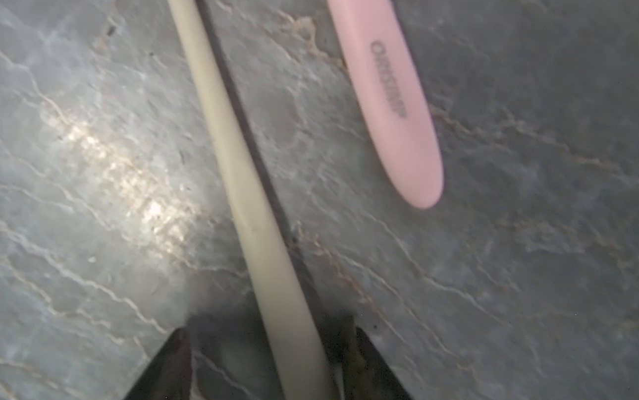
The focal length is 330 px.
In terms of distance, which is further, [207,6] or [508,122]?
[508,122]

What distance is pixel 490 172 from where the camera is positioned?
10.1cm

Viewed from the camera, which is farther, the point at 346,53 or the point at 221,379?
the point at 221,379

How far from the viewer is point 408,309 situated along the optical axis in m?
0.106

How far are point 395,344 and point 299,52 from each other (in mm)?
83

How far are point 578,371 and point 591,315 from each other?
0.016m

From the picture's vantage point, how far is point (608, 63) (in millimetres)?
99

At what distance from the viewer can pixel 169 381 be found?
74mm

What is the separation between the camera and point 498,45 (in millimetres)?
94

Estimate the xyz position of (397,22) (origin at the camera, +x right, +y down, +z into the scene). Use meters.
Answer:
(0.018, -0.041, 0.082)

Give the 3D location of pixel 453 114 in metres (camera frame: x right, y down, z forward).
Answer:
(0.035, -0.022, 0.096)

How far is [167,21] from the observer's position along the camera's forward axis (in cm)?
7.8

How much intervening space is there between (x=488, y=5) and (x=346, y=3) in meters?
0.040

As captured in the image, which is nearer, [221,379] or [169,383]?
[169,383]

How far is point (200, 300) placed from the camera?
9.5 centimetres

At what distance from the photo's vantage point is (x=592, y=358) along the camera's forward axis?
0.118 meters

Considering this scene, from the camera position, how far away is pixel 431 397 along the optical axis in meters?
0.113

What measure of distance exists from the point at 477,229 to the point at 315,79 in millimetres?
60

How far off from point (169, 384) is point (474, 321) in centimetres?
8.5

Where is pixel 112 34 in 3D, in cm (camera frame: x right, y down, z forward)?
(-5.4, -4.0, 7.6)

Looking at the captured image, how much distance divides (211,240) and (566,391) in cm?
11.4
